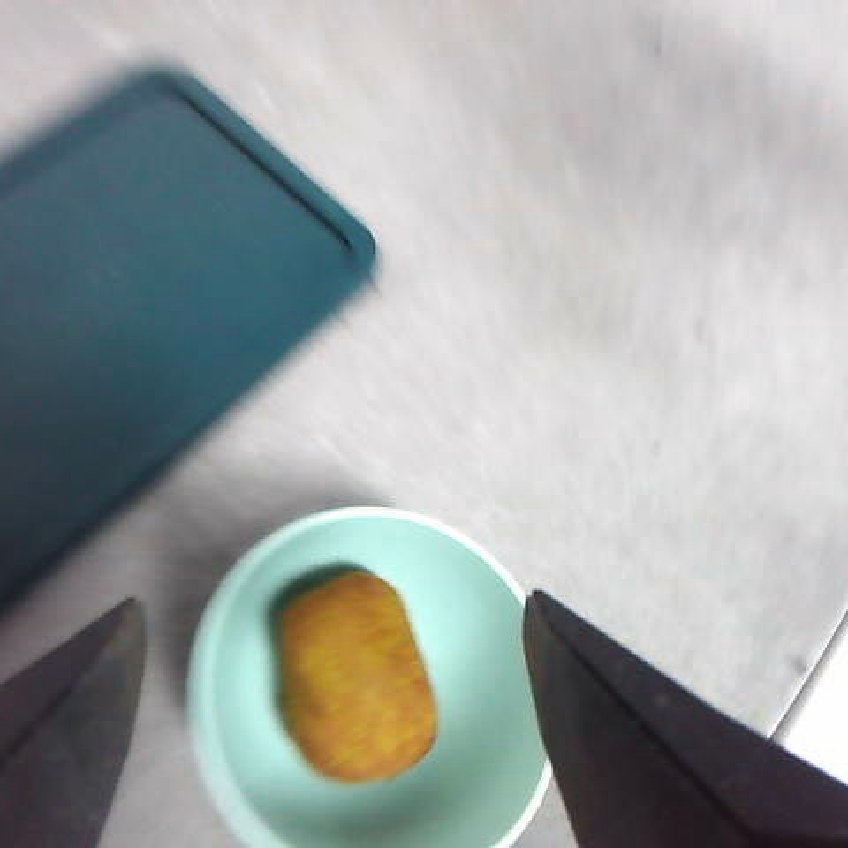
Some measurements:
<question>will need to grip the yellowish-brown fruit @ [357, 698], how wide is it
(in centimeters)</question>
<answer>5.1 cm</answer>
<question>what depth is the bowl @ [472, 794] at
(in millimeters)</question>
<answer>280 mm</answer>
